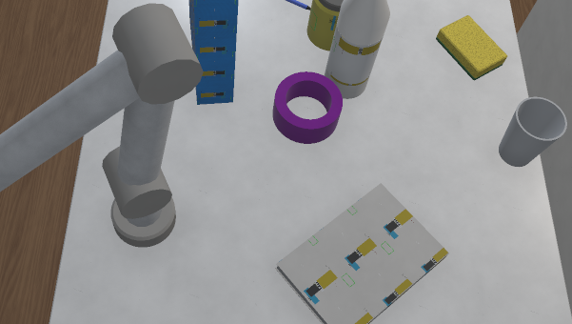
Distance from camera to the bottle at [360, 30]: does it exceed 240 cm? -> no
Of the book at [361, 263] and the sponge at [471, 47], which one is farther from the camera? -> the sponge
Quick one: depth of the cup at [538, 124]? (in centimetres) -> 115 cm
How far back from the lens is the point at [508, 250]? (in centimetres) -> 110 cm
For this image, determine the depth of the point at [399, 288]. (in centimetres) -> 103 cm
